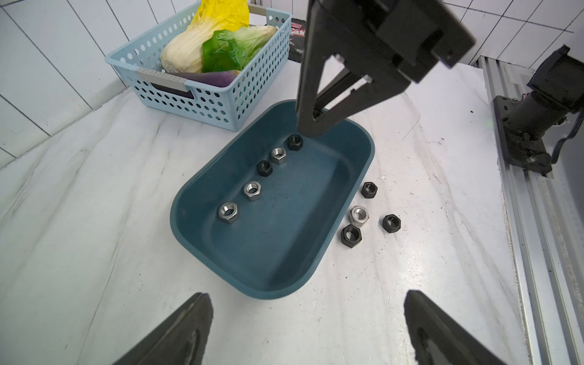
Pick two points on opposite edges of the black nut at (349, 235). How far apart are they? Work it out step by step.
Physical size ≈ 2.8 cm
Opposite edges: (342, 242), (359, 228)
Apparent size = √((359 − 342)² + (242 − 228)²) = 22 px
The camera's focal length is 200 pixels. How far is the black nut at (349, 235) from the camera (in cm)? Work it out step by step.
Distance = focal length × physical size / apparent size = 200 × 2.8 / 22 = 25.5 cm
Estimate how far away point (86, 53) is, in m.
0.355
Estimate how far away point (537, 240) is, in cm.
28.6
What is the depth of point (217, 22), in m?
0.370
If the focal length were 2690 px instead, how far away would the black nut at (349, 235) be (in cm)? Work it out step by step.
Distance = focal length × physical size / apparent size = 2690 × 2.8 / 22 = 342.4 cm
